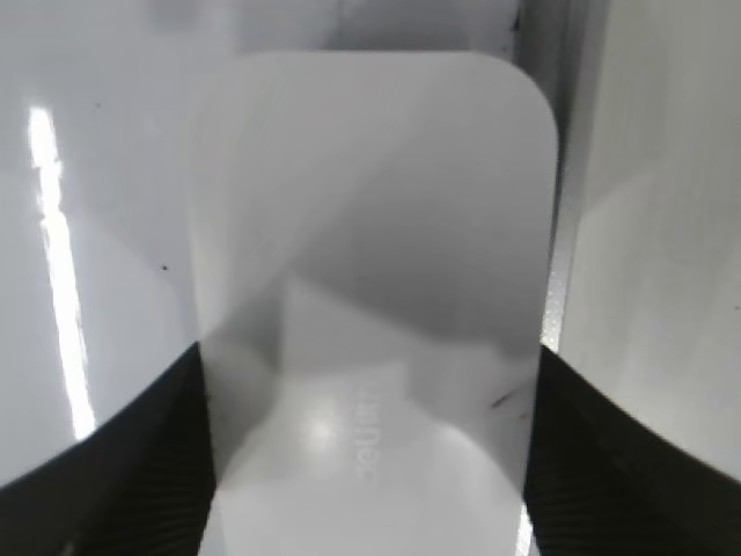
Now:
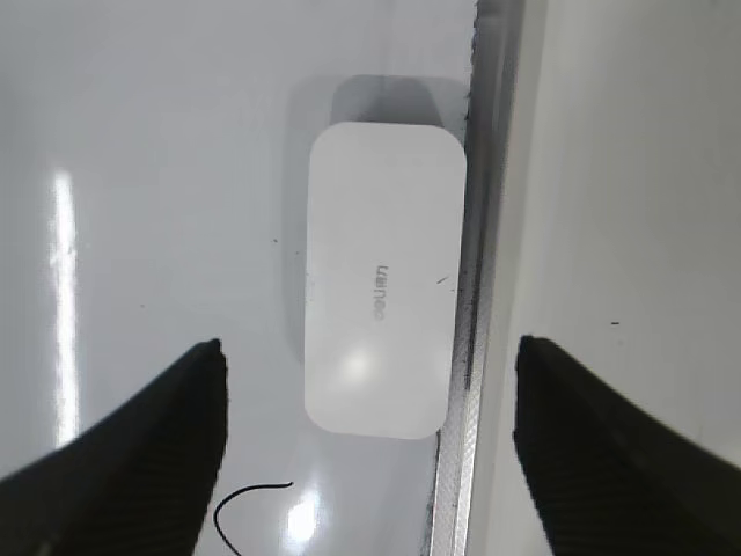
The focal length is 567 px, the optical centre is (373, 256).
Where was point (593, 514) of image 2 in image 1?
on the gripper
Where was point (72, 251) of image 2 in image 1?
out of view
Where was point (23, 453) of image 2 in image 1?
out of view
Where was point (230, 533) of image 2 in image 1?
out of view
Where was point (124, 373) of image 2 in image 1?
out of view
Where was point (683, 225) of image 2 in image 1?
out of view
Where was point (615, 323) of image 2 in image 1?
out of view
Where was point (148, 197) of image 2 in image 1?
out of view
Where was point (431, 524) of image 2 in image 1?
out of view
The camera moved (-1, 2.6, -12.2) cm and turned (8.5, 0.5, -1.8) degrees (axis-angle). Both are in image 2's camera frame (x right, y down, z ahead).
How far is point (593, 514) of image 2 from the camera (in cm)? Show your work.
In image 1: it moves with the camera, so can't triangulate
Depth ≈ 8.3 cm
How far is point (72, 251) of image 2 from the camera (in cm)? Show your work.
In image 1: out of view, so can't triangulate
Depth ≈ 26.6 cm
